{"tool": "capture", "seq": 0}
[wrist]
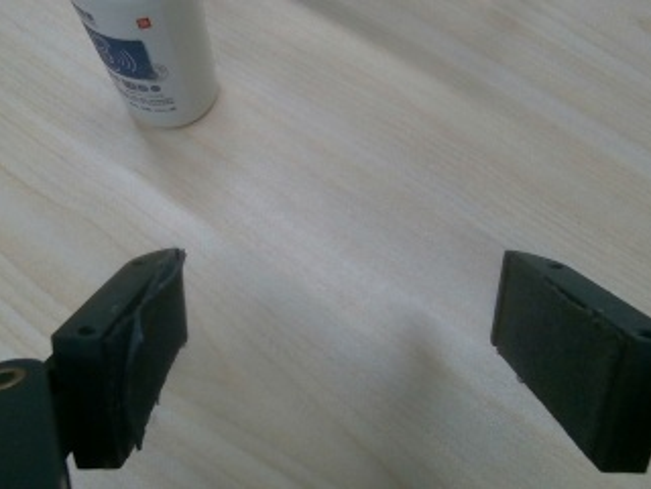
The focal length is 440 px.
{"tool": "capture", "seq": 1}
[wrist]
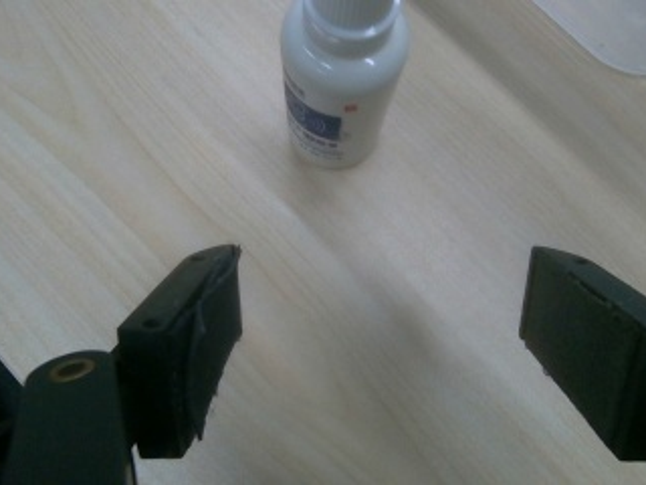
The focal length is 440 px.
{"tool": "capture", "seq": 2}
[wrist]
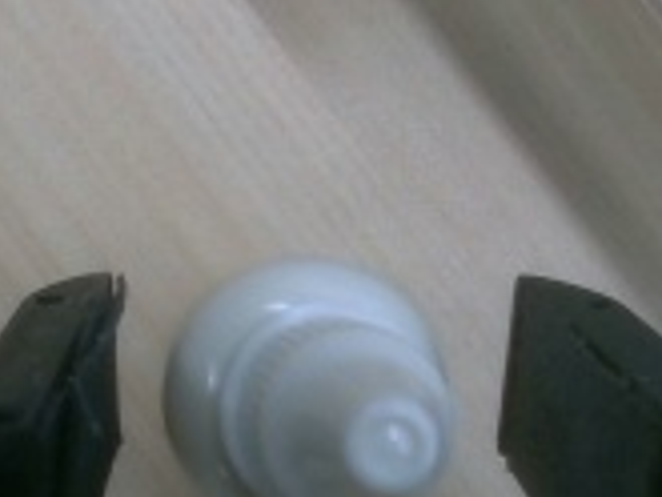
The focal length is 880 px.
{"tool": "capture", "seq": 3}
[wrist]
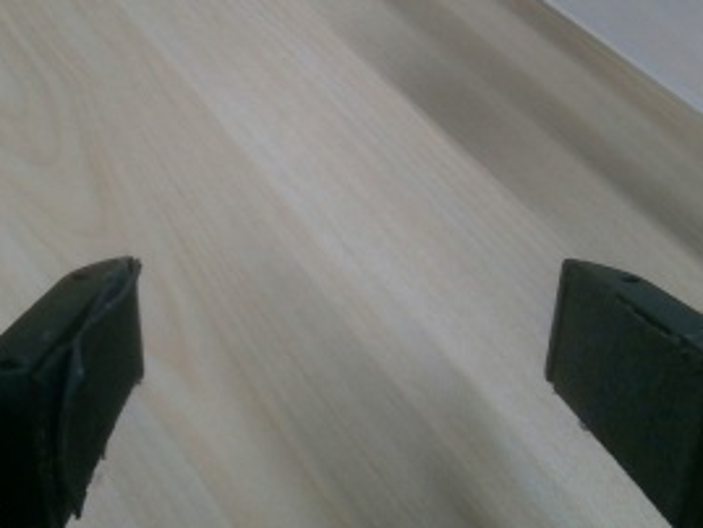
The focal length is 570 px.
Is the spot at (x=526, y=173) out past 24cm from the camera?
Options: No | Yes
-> No
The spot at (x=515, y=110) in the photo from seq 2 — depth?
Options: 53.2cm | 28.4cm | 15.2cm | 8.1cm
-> 15.2cm
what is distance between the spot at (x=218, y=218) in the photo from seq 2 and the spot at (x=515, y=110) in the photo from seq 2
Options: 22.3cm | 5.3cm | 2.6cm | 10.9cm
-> 5.3cm
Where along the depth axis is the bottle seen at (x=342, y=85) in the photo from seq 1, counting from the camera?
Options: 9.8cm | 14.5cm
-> 9.8cm
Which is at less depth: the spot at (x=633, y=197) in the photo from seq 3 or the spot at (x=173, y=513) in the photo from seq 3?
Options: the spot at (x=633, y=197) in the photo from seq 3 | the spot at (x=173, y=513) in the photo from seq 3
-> the spot at (x=173, y=513) in the photo from seq 3
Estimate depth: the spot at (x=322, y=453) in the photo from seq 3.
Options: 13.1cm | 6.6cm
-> 13.1cm
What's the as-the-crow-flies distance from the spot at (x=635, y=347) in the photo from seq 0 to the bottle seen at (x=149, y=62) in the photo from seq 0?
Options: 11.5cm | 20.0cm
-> 11.5cm
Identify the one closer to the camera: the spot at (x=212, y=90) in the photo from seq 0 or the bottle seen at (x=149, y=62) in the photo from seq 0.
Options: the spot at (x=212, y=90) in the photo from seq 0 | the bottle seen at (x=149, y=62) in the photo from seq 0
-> the bottle seen at (x=149, y=62) in the photo from seq 0
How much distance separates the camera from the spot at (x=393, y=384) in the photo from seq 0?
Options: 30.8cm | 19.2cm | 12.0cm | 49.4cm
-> 12.0cm
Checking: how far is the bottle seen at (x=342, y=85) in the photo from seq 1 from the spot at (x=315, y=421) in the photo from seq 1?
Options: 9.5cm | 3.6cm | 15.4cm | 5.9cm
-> 9.5cm
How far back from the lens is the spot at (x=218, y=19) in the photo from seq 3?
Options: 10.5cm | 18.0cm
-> 18.0cm
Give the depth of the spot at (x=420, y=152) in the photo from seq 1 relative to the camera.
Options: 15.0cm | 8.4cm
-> 15.0cm
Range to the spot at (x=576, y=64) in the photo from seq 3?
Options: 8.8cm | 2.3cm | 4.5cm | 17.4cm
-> 17.4cm
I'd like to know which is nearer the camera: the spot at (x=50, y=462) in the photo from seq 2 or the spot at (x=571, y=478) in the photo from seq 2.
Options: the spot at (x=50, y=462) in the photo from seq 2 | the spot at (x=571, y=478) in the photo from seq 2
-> the spot at (x=50, y=462) in the photo from seq 2
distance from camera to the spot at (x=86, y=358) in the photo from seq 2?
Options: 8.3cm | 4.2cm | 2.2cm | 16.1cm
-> 8.3cm
